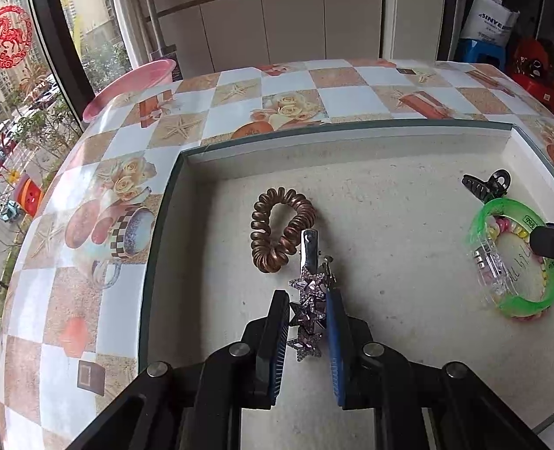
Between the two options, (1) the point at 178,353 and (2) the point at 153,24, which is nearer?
(1) the point at 178,353

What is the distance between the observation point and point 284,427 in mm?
102

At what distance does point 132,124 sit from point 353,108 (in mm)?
267

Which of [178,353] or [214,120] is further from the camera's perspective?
[214,120]

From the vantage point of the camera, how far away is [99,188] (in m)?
0.224

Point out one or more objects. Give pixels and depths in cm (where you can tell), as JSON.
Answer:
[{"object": "shallow grey tray", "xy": [349, 128], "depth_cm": 17.8}, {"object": "purple star hair clip", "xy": [308, 310], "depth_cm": 11.7}, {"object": "pink basin", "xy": [130, 84], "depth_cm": 88.5}, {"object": "brown spiral hair tie", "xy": [279, 236]}, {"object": "green bangle", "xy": [515, 253]}]

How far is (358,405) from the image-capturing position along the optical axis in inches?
2.34

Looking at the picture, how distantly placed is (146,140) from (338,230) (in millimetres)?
230

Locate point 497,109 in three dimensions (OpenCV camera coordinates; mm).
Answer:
(273, -151, 233)

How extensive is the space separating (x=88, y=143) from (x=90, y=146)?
12mm

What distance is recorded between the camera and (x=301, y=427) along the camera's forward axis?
10.1 cm

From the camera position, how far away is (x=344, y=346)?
0.074 meters

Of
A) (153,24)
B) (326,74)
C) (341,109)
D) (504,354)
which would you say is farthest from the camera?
(153,24)

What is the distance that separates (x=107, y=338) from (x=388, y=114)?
304mm

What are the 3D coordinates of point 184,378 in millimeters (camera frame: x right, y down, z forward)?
(-29, 46, 69)

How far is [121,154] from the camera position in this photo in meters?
0.254

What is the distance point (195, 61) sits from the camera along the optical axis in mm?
1157

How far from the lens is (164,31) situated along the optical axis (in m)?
0.982
